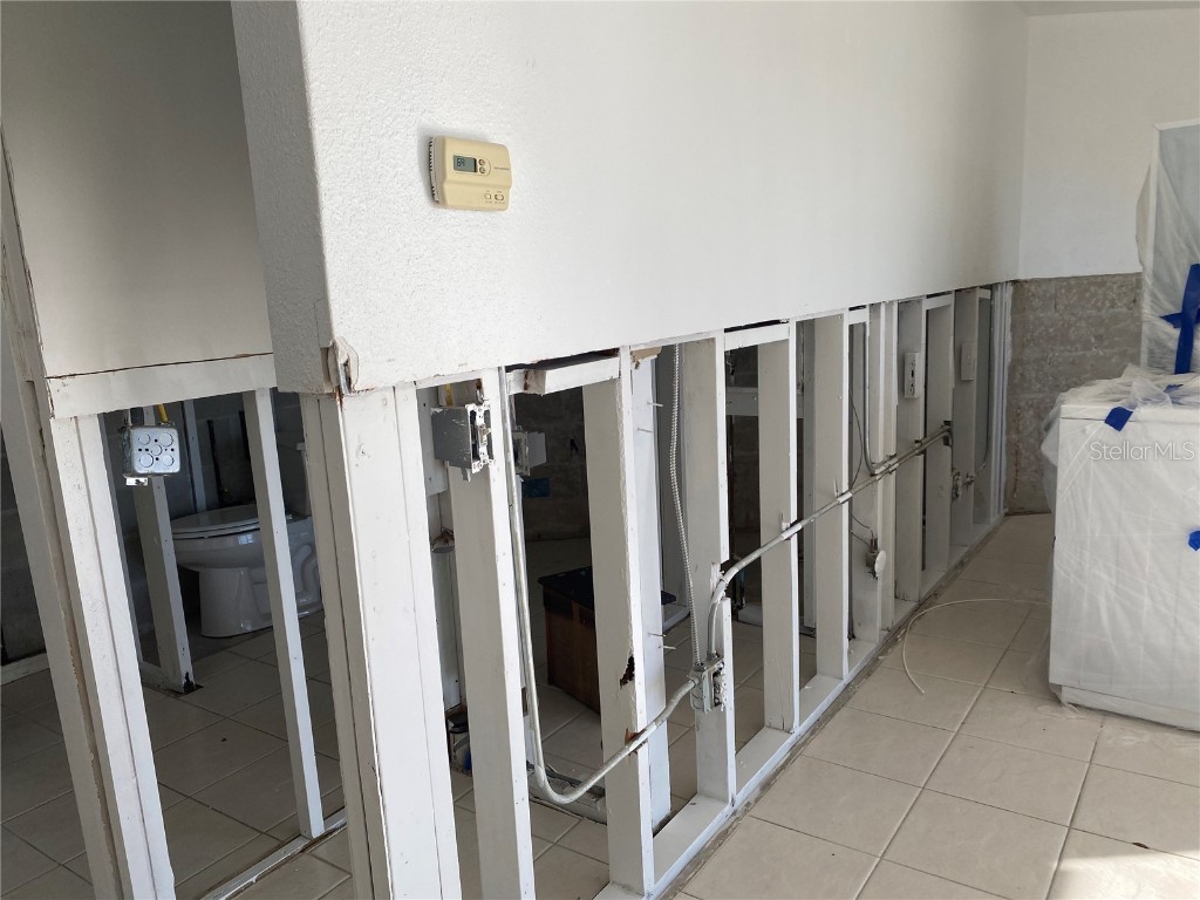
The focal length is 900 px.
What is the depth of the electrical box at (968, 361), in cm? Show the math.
Edge pixels: (968, 341), (967, 382)
Actual span ≈ 18.6 cm
Span in the image = sqrt((968 - 967)^2 + (382 - 341)^2) = 41 px
Depth = focal length * actual span / span in the image = 900 * 18.6 / 41 = 408.3 cm
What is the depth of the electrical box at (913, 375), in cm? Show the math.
Edge pixels: (913, 351), (912, 399)
Actual span ≈ 18.5 cm
Span in the image = sqrt((913 - 912)^2 + (399 - 351)^2) = 48 px
Depth = focal length * actual span / span in the image = 900 * 18.5 / 48 = 346.9 cm
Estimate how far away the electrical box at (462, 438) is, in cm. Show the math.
Edge pixels: (470, 403), (470, 474)
Actual span ≈ 11.6 cm
Span in the image = 474 - 403 = 71 px
Depth = focal length * actual span / span in the image = 900 * 11.6 / 71 = 147.0 cm
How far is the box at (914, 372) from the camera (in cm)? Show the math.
Edge pixels: (913, 350), (913, 399)
Actual span ≈ 18.6 cm
Span in the image = 399 - 350 = 49 px
Depth = focal length * actual span / span in the image = 900 * 18.6 / 49 = 341.6 cm
